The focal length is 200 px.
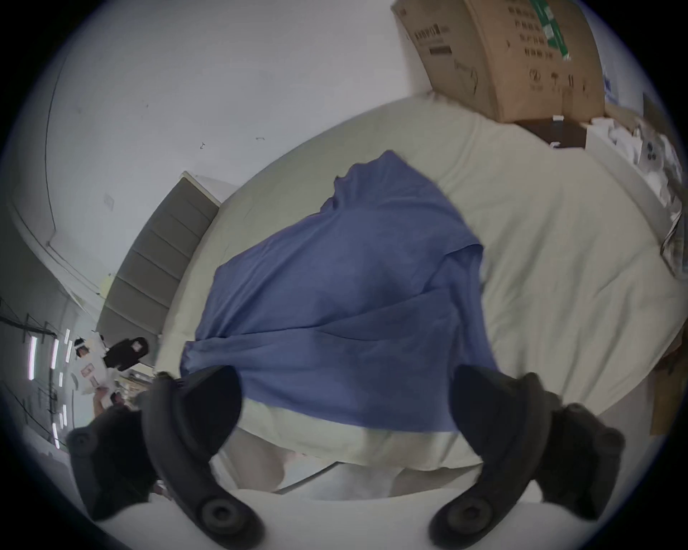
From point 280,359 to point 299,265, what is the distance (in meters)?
0.17

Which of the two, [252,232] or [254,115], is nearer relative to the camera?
[252,232]

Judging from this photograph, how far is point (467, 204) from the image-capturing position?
0.26 metres

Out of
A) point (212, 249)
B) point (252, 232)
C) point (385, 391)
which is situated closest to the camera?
point (385, 391)

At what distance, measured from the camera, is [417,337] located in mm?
200

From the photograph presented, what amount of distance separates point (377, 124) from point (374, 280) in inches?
25.07

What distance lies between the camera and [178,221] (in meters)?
0.93

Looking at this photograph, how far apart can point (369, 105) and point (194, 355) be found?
1.19 meters

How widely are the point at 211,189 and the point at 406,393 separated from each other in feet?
5.14

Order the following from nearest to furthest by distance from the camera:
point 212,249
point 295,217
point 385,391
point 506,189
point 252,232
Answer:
point 385,391
point 506,189
point 295,217
point 252,232
point 212,249

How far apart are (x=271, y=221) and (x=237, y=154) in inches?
32.65

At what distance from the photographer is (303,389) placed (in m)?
0.23

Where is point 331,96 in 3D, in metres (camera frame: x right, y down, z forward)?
(-0.057, -0.866, 0.731)

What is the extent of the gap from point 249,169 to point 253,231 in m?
0.77

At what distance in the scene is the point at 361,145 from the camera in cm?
53.8

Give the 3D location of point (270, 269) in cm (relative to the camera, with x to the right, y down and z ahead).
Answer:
(-14.4, -1.1, 38.1)

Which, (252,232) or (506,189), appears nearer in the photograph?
(506,189)

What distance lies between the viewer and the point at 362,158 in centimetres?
48.3

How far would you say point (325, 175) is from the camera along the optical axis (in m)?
0.53

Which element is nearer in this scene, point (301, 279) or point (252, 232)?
point (301, 279)

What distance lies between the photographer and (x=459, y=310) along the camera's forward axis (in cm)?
19.3

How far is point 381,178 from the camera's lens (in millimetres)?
369

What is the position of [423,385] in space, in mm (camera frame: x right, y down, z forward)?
(78, 109, 173)
